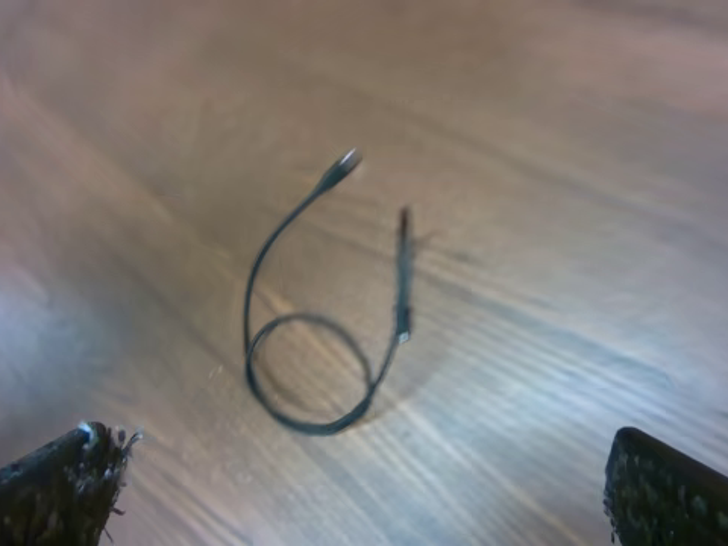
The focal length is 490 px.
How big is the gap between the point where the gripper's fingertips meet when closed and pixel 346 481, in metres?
0.31

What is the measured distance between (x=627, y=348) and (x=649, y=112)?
0.613 ft

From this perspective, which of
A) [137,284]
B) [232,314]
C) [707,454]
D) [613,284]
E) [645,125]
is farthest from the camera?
[137,284]

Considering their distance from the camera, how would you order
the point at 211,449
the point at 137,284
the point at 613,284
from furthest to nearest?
the point at 137,284 → the point at 211,449 → the point at 613,284

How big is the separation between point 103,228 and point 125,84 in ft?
0.67

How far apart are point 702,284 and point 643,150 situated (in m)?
0.11

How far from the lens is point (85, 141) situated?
0.62m

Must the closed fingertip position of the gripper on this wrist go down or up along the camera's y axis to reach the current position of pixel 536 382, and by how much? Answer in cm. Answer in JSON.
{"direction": "down", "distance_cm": 4.4}

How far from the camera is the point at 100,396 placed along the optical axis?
1.601ft

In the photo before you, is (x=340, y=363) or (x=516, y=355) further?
(x=340, y=363)

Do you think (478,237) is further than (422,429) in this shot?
Yes

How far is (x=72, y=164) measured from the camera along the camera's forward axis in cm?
62.1

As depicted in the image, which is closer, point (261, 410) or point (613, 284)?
point (613, 284)

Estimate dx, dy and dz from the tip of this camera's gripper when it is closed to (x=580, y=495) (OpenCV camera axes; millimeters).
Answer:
(140, 110, 222)

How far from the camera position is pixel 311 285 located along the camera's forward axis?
440 millimetres

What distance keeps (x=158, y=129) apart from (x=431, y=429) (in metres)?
0.46

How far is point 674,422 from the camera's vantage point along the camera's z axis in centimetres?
31.1

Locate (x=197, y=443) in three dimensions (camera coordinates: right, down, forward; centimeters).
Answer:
(-14.6, 15.0, 43.3)

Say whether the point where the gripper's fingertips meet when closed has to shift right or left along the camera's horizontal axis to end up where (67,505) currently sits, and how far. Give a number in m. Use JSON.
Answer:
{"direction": "left", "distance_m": 0.050}

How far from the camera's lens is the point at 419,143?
44.5cm

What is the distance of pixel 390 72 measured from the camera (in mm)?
483

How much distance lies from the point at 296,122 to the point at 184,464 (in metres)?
0.34

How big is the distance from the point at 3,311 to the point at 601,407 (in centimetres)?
64.0

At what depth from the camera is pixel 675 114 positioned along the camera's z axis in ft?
1.21

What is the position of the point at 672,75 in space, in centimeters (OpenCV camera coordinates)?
(24.4, -15.6, 38.1)

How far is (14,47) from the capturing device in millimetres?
769

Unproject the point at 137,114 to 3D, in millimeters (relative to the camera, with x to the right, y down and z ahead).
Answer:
(-279, -195, 605)
